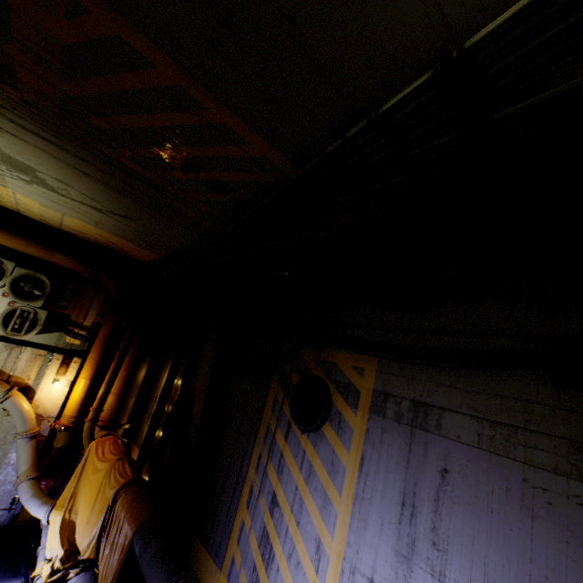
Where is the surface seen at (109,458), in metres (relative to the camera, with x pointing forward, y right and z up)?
(6.46, -4.03, -3.70)

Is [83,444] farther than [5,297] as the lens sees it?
Yes

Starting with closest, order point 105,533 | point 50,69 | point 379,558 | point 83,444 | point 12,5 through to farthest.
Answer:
point 12,5, point 50,69, point 379,558, point 105,533, point 83,444

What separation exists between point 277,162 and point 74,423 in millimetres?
8676

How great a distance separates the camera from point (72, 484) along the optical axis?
6547 millimetres

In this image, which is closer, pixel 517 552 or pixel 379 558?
pixel 517 552

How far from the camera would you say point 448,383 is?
10.5 feet

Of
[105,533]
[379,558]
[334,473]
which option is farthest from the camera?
[105,533]

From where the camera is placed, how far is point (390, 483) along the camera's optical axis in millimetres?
3252

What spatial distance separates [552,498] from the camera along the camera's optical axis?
7.68 ft

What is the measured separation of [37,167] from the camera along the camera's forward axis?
15.3ft

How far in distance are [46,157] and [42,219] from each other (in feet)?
13.5

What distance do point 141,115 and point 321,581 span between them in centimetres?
552

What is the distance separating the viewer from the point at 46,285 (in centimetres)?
747

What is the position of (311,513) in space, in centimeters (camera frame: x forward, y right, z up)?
(381, 26, -290)

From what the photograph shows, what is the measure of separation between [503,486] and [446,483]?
0.48m

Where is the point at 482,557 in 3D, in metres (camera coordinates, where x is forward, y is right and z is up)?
(2.51, 1.64, -2.28)

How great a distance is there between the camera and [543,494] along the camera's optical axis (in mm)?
2385

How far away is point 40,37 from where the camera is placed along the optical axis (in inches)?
94.7

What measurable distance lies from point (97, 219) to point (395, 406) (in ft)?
22.3

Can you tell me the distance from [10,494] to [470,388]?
10.3 metres

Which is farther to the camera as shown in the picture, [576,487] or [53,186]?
[53,186]

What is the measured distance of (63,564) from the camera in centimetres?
547
